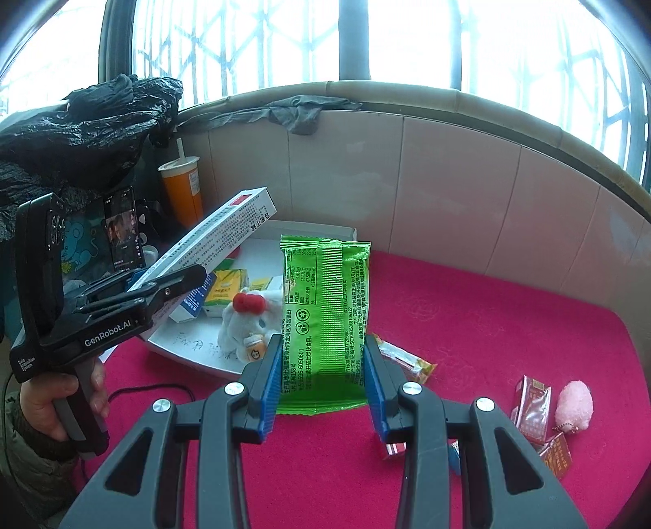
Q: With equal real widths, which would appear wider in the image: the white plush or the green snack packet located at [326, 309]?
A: the green snack packet
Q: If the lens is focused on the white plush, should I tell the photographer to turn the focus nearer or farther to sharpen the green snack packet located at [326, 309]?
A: nearer
